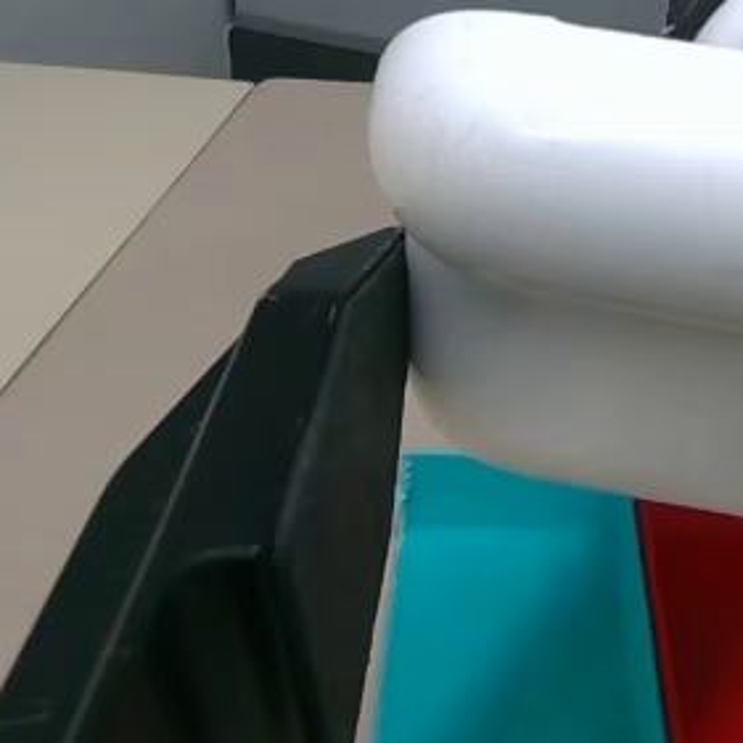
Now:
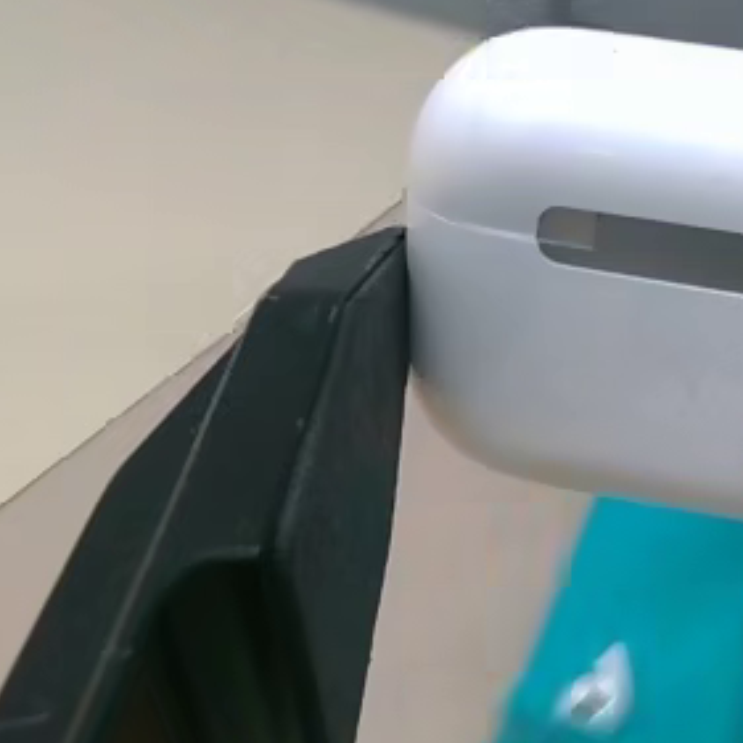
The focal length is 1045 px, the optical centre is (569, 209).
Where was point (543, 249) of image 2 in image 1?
moved
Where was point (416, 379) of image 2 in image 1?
on the gripper
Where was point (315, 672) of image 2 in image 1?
on the gripper
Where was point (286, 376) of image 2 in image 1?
on the gripper
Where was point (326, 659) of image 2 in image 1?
on the gripper
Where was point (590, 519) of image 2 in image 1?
hidden
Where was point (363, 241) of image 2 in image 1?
on the gripper
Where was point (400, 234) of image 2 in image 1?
on the gripper
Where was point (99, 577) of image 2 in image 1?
on the gripper
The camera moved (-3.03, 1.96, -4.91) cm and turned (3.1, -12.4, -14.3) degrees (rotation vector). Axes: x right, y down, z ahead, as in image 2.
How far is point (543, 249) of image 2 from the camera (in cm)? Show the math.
In image 1: it moved, so can't triangulate
Estimated depth: about 8.9 cm
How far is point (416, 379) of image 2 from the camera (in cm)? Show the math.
In image 1: it moves with the camera, so can't triangulate
Estimated depth: about 10.0 cm
